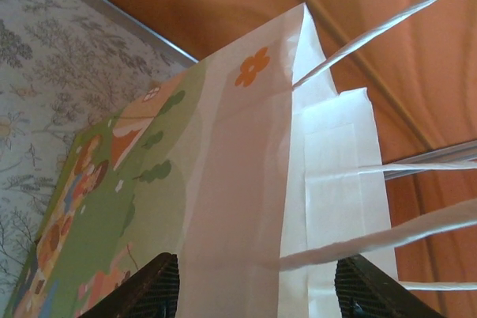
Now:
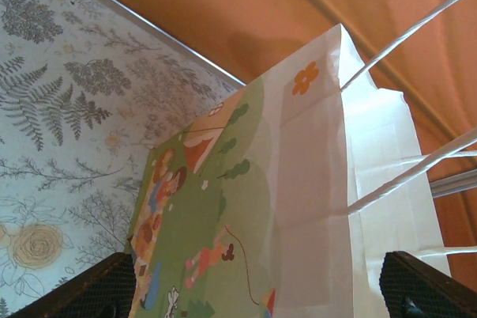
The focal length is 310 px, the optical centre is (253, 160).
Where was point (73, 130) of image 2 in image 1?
out of view
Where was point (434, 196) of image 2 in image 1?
[388, 178]
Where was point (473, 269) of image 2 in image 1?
[418, 250]
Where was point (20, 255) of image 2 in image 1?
out of view
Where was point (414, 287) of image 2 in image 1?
on the gripper
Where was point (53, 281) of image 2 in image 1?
out of view
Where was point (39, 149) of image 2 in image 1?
out of view
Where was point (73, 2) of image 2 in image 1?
out of view
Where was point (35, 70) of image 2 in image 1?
out of view
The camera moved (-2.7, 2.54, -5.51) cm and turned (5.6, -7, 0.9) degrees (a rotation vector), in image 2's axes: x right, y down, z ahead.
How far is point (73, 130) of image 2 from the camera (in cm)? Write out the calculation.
In image 1: out of view, so can't triangulate
Depth ≈ 33.1 cm
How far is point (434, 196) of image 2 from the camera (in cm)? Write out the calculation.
In image 1: (388, 178)
Lens distortion: small
Corrected for the turn = (388, 178) rotated by (-5.6, 7, -0.9) degrees = (438, 208)
Shift in y = 208 - 196 = 12 px
Pixels from centre = 208 - 160 = 48 px
Depth = (focal length × move down - pixels from centre × move ahead) / shift = (310 × 2.54 - 48 × (-5.51)) / 12 = (787.4 - (-264.48)) / 12 = 1051.88 / 12 = 87.7 cm
